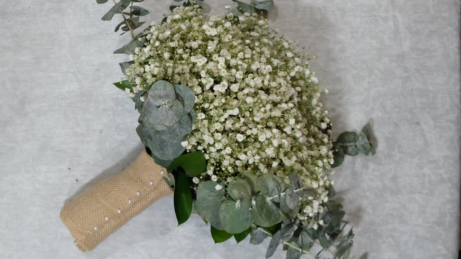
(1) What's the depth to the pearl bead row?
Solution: 509 mm.
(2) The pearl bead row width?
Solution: 5 mm.
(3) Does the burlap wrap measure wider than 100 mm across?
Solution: Nope.
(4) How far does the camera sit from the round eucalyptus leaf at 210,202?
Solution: 475 mm.
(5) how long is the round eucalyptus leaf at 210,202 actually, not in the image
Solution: 49 mm.
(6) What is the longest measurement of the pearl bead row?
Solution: 102 mm.
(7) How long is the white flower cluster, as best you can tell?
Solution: 237 mm.
